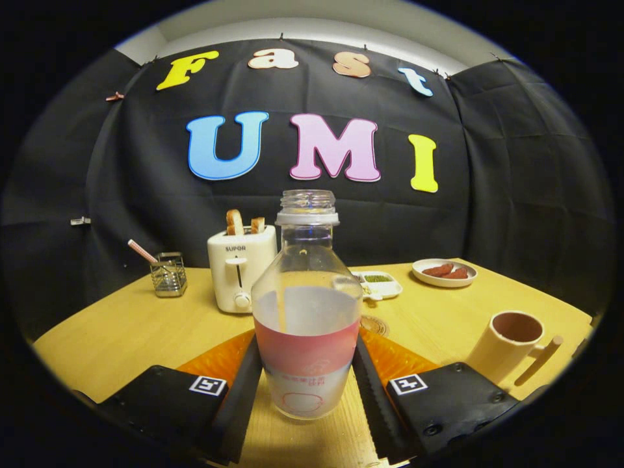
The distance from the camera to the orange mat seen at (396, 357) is 3.6 in.
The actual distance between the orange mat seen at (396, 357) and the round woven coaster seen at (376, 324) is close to 10.1 in.
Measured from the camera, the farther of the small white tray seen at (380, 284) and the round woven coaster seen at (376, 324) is the small white tray.
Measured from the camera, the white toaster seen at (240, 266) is 13.6 in away.
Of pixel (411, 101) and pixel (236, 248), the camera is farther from pixel (411, 101).
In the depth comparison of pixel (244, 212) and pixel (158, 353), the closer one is pixel (158, 353).
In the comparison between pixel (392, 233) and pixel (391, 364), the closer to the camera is pixel (391, 364).
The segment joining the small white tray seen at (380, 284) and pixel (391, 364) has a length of 16.9 in.
